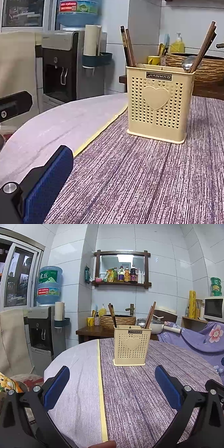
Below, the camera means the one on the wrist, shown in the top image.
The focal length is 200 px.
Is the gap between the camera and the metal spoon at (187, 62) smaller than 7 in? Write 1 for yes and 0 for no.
0
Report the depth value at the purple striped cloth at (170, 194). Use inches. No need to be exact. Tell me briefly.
Somewhere near 11 in.
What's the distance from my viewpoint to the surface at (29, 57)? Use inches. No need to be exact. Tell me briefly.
Roughly 47 in.
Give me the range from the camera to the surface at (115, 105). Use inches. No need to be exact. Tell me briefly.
Roughly 26 in from the viewpoint.
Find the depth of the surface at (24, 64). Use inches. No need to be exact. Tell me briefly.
Approximately 46 in.
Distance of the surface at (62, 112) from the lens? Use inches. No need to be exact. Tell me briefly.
About 23 in from the camera.
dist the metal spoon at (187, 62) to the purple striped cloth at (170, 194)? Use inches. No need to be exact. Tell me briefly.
approx 11 in
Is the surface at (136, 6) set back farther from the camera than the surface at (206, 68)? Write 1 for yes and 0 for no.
1
